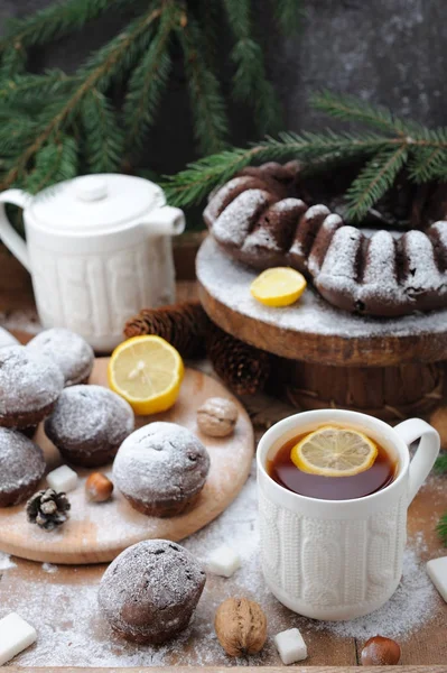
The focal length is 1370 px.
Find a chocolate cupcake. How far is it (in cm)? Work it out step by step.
Pixel: (151, 591)
Opposite edges: (113, 629), (188, 552)
Span in pixels = √((188 - 113)² + (629 - 552)²) = 107 px
Physical span ≈ 6.1 cm
Distance from the camera = focal length × physical span / span in pixels = 1370 × 6.1 / 107 = 78.1 cm
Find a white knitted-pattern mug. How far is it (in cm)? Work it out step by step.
Pixel: (340, 531)
Opposite edges: (301, 614), (382, 423)
Span in pixels = √((382 - 301)² + (614 - 423)²) = 207 px
Physical span ≈ 11.8 cm
Distance from the camera = focal length × physical span / span in pixels = 1370 × 11.8 / 207 = 78.1 cm
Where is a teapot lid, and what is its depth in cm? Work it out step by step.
Pixel: (94, 203)
Opposite edges: (29, 212), (163, 193)
Span in pixels = √((163 - 29)² + (212 - 193)²) = 135 px
Physical span ≈ 10.4 cm
Distance from the camera = focal length × physical span / span in pixels = 1370 × 10.4 / 135 = 105.5 cm
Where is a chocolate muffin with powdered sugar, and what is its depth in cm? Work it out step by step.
Pixel: (161, 469)
Opposite edges: (126, 497), (198, 441)
Span in pixels = √((198 - 126)² + (497 - 441)²) = 91 px
Physical span ≈ 5.8 cm
Distance from the camera = focal length × physical span / span in pixels = 1370 × 5.8 / 91 = 87.3 cm
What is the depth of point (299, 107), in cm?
118.0
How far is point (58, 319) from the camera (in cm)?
108.0
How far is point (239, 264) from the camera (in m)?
1.012
